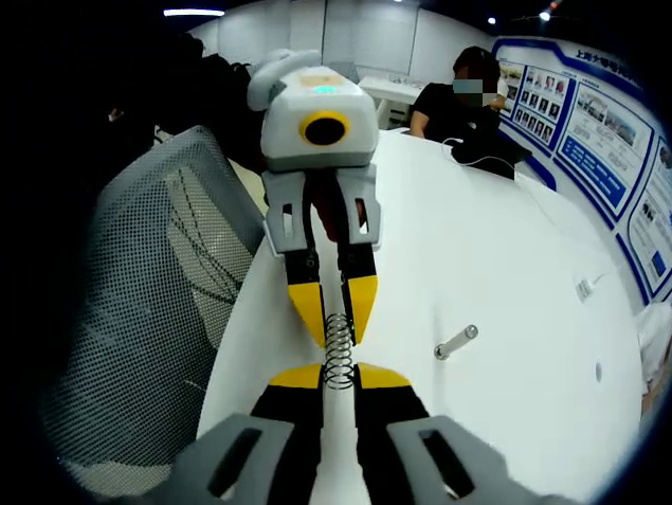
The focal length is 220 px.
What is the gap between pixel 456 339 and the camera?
15.7 cm

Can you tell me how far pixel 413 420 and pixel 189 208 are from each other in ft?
0.816

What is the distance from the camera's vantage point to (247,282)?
231mm

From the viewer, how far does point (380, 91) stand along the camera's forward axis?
150.6 centimetres

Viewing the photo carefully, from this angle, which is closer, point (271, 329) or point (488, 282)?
point (271, 329)

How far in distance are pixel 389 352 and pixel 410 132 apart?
3.046ft

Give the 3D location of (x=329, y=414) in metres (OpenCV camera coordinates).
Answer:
(-0.006, 0.133, 0.149)

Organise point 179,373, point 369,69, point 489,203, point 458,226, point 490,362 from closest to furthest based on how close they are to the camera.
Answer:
point 179,373 < point 490,362 < point 458,226 < point 489,203 < point 369,69

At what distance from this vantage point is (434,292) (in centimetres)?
23.4

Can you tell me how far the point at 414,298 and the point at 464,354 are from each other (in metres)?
0.084

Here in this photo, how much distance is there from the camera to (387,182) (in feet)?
1.246

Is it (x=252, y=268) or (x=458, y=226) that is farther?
(x=458, y=226)

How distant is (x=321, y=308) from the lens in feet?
0.452

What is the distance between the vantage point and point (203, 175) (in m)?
0.205

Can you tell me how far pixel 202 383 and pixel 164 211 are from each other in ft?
0.588

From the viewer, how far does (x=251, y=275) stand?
23.7cm

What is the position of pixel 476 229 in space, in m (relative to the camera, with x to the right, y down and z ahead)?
(0.233, -0.041, 0.317)

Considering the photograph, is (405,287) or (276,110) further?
(405,287)

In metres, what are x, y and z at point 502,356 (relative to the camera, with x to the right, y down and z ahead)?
(0.187, 0.115, 0.179)

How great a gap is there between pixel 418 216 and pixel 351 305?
23.4cm

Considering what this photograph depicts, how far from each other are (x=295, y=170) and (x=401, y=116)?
4080 millimetres

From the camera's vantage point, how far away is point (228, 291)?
9.23 inches

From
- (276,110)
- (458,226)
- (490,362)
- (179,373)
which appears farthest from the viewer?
(458,226)
